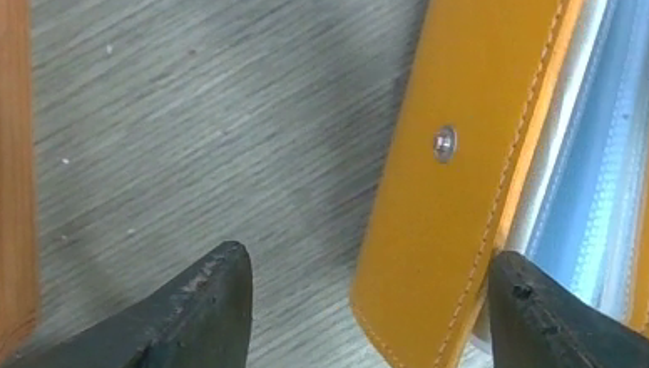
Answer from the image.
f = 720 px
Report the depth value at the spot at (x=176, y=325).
Close to 10.1 centimeters.
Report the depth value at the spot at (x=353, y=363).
Close to 21.5 centimeters.
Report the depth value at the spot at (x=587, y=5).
Close to 15.2 centimeters.
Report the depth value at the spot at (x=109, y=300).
Close to 20.8 centimeters.
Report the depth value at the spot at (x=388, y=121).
Close to 21.0 centimeters.
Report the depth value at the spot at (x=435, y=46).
Close to 18.3 centimeters.
